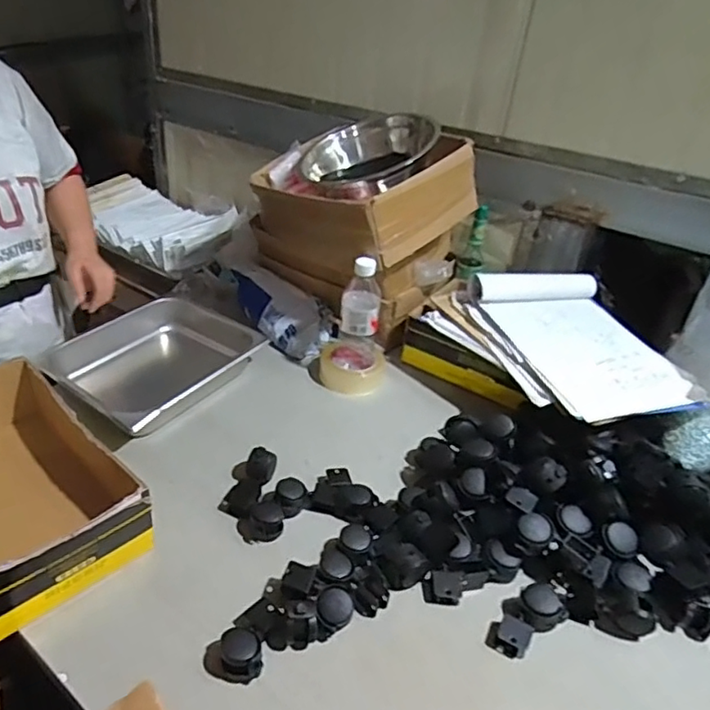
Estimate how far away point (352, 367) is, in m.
1.031
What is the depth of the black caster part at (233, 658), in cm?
62.7
